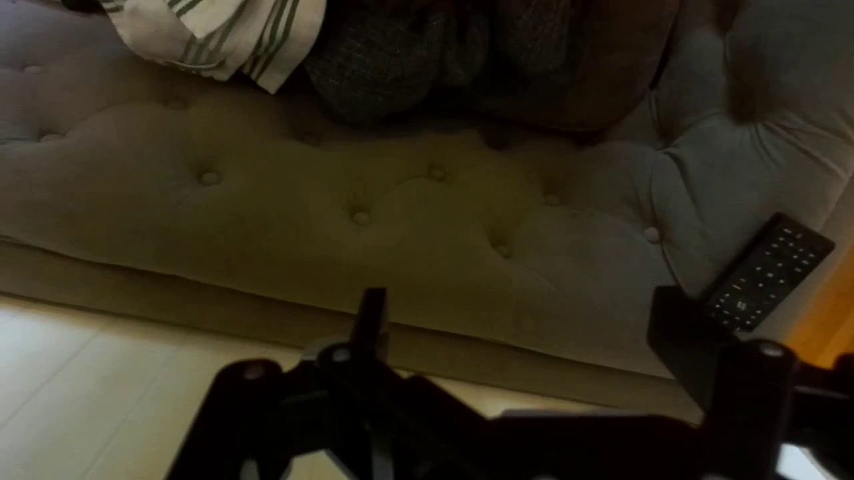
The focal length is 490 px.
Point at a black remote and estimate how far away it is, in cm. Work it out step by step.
Location: (784, 254)
Edge pixels: (742, 253), (789, 293)
Size in the image = √((789 − 742)² + (293 − 253)²) = 62 px
Real size ≈ 5.7 cm
Distance from the camera = focal length × real size / size in the image = 490 × 5.7 / 62 = 45.0 cm
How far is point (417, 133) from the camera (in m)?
0.64
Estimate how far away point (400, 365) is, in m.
0.53
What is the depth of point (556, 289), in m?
0.50
